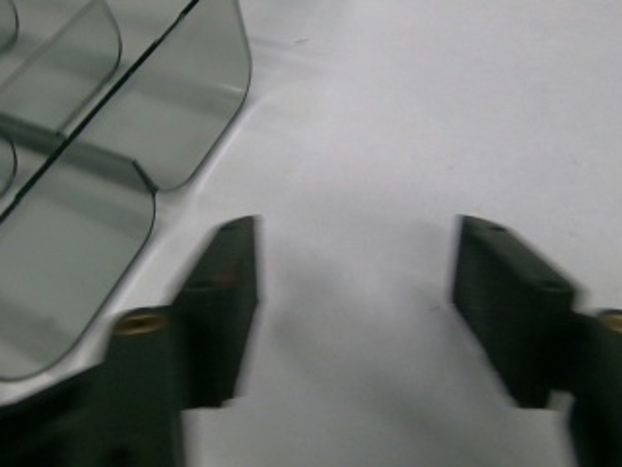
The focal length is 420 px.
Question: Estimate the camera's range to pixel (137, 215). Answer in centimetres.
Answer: 13.5 centimetres

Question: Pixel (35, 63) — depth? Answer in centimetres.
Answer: 17.9 centimetres

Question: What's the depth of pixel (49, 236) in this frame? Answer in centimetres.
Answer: 12.6 centimetres

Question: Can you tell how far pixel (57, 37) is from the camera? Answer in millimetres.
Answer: 186 millimetres

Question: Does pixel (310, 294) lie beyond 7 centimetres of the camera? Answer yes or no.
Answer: Yes

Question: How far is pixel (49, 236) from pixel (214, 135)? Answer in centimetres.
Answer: 6.1 centimetres

